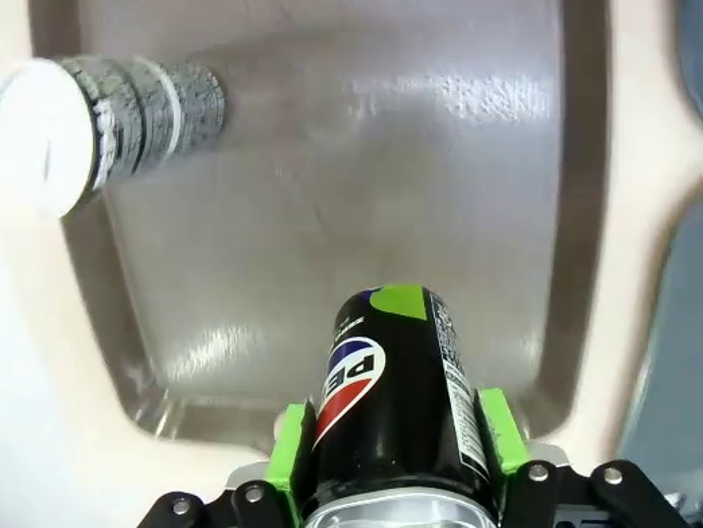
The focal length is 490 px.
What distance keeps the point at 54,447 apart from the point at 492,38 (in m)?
0.465

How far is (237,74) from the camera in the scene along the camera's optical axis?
225 mm

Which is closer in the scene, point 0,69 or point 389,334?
point 389,334

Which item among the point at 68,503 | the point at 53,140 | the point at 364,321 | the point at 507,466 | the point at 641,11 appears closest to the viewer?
the point at 507,466

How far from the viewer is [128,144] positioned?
5.70 inches

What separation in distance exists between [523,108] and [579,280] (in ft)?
0.311

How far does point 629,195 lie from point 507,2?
0.120 metres

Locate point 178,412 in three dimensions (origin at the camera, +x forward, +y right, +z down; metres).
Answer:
(0.310, -0.119, 0.101)

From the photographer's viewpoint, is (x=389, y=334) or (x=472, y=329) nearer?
(x=389, y=334)

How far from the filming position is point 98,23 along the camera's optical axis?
0.217 metres

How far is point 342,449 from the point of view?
0.114 metres

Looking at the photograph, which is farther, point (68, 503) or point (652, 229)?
point (68, 503)

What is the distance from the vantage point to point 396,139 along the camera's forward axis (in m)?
0.232

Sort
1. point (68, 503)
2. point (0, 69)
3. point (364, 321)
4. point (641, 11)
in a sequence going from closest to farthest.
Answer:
point (364, 321), point (641, 11), point (0, 69), point (68, 503)

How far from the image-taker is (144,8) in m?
0.213

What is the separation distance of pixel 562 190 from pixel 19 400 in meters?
0.446

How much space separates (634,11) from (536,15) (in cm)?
5.6

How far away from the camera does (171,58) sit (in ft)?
0.733

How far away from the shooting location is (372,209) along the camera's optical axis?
0.247 meters

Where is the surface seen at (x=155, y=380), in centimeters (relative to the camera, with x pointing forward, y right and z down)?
(30.7, -13.3, 7.8)

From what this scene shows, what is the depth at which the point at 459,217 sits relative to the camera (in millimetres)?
245

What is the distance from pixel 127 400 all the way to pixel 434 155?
245 millimetres

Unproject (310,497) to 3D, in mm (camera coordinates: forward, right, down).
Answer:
(108, -10, 56)
